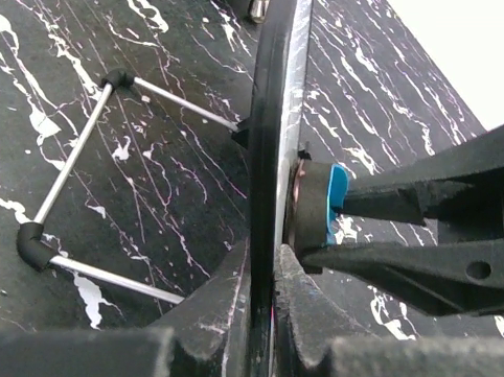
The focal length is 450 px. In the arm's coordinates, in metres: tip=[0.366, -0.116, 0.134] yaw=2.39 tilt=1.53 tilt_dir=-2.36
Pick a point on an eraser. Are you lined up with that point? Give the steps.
Eraser: pixel (323, 202)
Going straight down, the gripper lands at: (115, 353)
Error right in the image ≈ 0.034 m
Error up in the image ≈ 0.041 m
Image right, in the arm's axes = (cos(yaw), sin(yaw)) = (cos(2.39), sin(2.39)) = (-0.731, 0.683)
Image up, in the arm's axes = (-sin(yaw), cos(yaw)) = (-0.683, -0.731)
Move = error right * image right + error up * image up = 0.034 * (-0.731, 0.683) + 0.041 * (-0.683, -0.731) = (-0.053, -0.007) m
Goal = tip + move = (0.366, -0.116) + (-0.053, -0.007) = (0.313, -0.123) m
Length of the move = sqrt((-0.053)^2 + (-0.007)^2) = 0.053 m
Lined up (within 0.02 m)? 0.053 >= 0.02, so no
